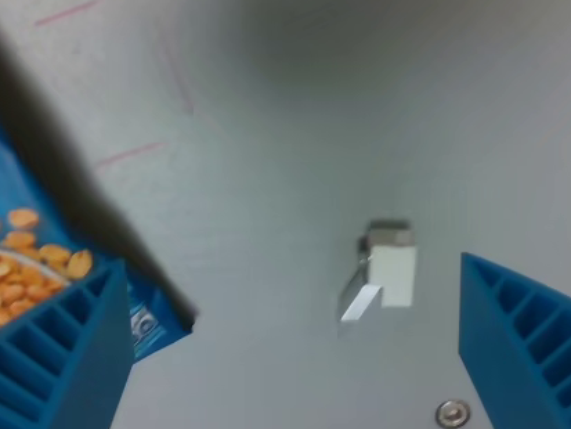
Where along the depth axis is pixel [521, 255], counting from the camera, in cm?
~41.1 centimeters
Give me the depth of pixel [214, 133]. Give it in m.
~0.382 meters
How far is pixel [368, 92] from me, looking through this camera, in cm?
~37.7 centimeters
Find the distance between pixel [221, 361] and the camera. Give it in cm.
~43.0 centimeters
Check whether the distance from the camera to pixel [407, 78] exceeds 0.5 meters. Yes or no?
no
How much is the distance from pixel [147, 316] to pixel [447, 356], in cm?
~15.5 centimeters
